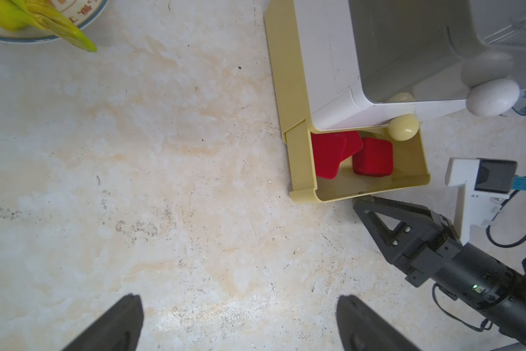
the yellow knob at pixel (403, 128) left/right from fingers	7 in right
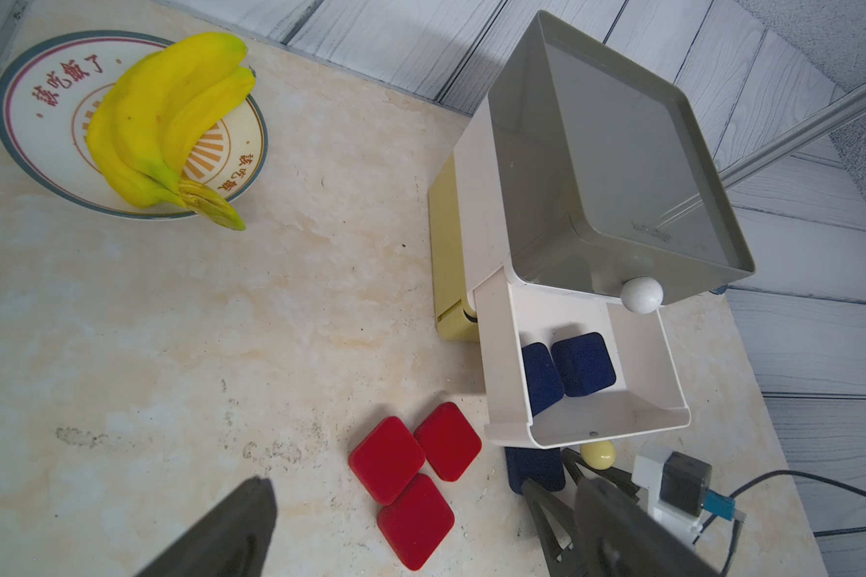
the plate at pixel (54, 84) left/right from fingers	13 in left
